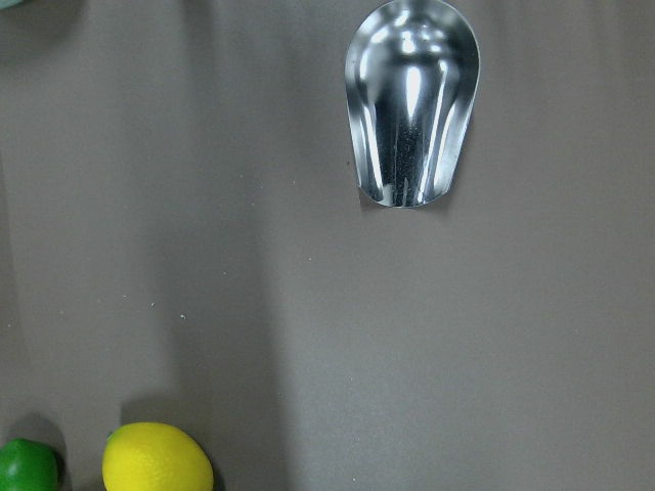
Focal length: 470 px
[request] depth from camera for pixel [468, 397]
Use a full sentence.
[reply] Pixel [468, 397] lies at roughly 0.38 meters from the camera.
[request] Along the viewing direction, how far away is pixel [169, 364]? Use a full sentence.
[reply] The depth of pixel [169, 364] is 0.39 meters.
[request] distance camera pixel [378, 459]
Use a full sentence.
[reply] Relative to the camera, pixel [378, 459] sits at a depth of 0.38 meters.
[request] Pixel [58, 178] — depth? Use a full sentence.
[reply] Along the camera's viewing axis, pixel [58, 178] is 0.39 meters out.
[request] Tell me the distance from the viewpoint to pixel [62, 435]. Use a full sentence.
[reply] Looking through the camera, pixel [62, 435] is about 0.39 meters away.
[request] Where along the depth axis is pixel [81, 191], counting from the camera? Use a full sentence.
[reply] As far as I can tell, pixel [81, 191] is 0.39 meters from the camera.
